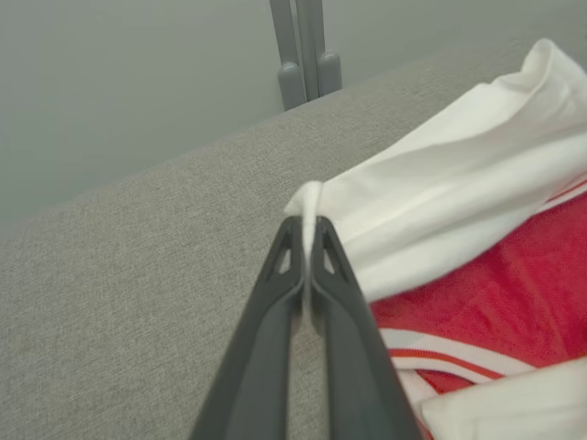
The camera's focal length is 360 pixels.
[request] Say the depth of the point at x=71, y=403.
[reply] 177 mm
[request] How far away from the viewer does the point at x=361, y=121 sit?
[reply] 283 mm
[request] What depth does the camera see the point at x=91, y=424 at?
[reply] 169 mm
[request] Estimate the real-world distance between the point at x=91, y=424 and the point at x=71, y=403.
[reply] 17 mm
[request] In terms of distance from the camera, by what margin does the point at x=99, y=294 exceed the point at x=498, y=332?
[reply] 46 mm
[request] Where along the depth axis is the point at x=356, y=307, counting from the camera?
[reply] 76 mm
